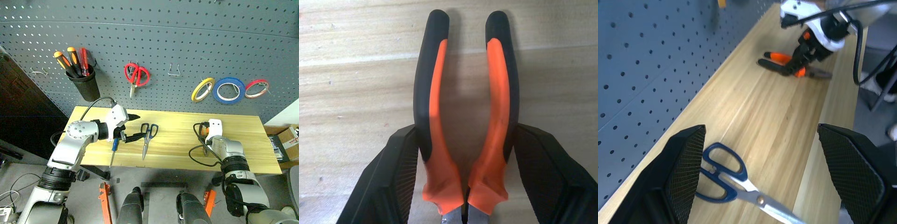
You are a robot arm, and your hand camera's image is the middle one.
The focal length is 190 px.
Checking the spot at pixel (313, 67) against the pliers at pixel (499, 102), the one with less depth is the pliers at pixel (499, 102).
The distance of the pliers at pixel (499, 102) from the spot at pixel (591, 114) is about 0.064 meters.
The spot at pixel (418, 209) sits 0.105 meters from the camera.
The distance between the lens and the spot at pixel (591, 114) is 0.108 meters.
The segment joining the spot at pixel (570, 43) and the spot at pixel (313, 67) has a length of 0.157 meters.
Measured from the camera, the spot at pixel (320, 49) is 0.115 meters away.
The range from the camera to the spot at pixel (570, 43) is 0.110 meters.
